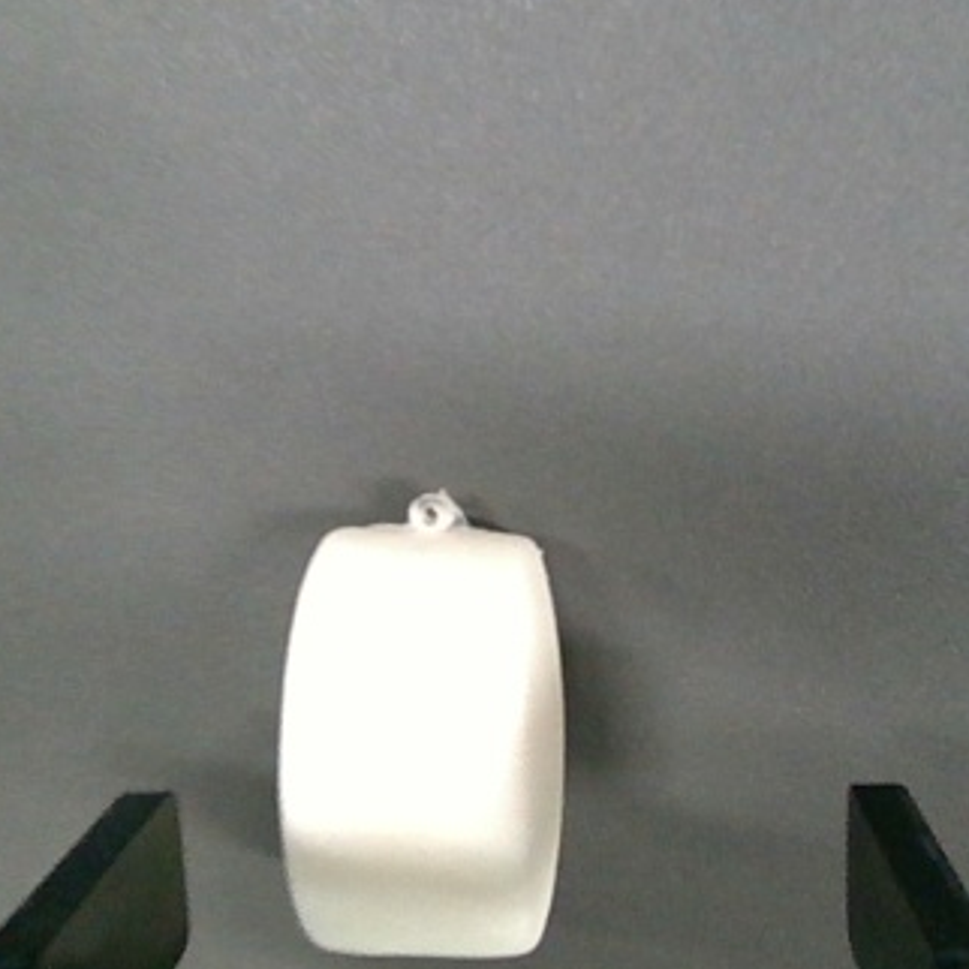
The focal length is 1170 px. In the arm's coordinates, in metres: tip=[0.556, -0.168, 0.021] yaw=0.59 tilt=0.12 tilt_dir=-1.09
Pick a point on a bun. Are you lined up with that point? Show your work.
Bun: at (422, 738)
Spot straight below the gripper: (520, 866)
Error right in the picture ≈ -0.011 m
Error up in the picture ≈ 0.024 m
Picture right, in the arm's axes = (cos(yaw), sin(yaw)) = (cos(0.59), sin(0.59)) = (0.831, 0.556)
Picture up, in the arm's axes = (-sin(yaw), cos(yaw)) = (-0.556, 0.831)
Move = error right · picture right + error up · picture up = -0.011 · (0.831, 0.556) + 0.024 · (-0.556, 0.831) = (-0.022, 0.014) m
New position = tip + move = (0.556, -0.168) + (-0.022, 0.014) = (0.534, -0.154) m
Length of the move = √((-0.022)² + 0.014²) = 0.026 m
Lined up (within 0.02 m)? 0.026 ≥ 0.02, so no
